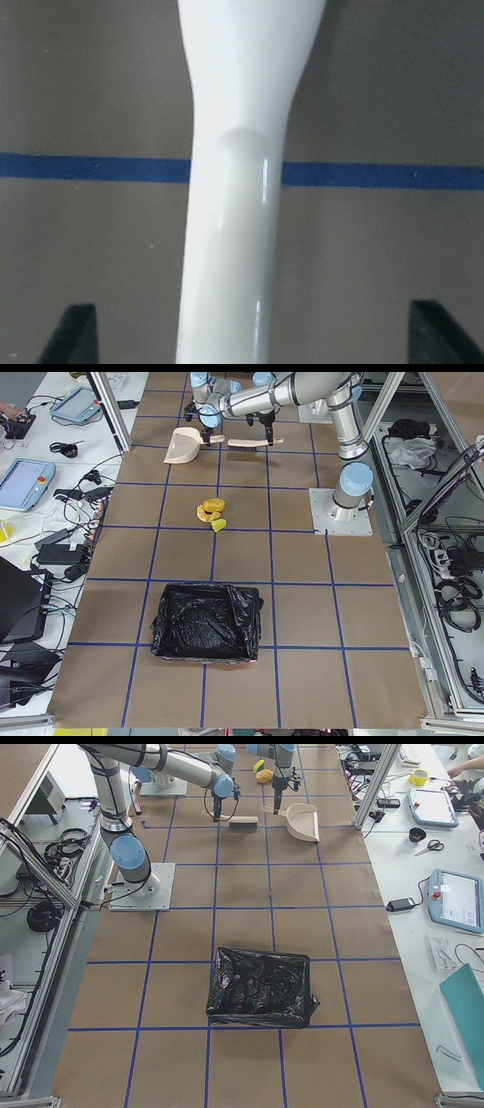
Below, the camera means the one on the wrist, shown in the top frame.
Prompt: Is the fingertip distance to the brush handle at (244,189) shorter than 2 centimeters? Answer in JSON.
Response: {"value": false}

